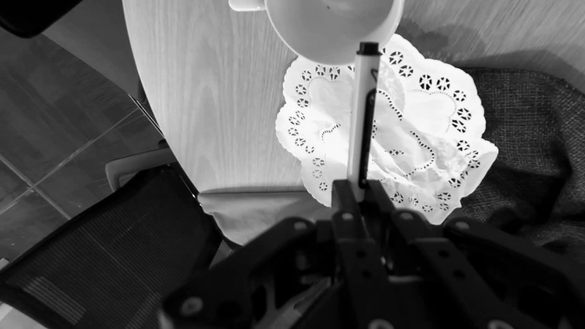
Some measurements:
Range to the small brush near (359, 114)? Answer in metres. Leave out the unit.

0.148

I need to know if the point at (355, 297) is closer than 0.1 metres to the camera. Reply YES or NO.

YES

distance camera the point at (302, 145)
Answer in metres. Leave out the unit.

0.419

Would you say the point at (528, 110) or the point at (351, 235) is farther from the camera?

point at (528, 110)

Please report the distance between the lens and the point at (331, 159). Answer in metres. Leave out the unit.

0.413

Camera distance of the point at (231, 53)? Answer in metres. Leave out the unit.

0.370

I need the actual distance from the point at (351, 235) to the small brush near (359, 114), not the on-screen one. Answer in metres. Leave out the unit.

0.058

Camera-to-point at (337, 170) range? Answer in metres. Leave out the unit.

0.414

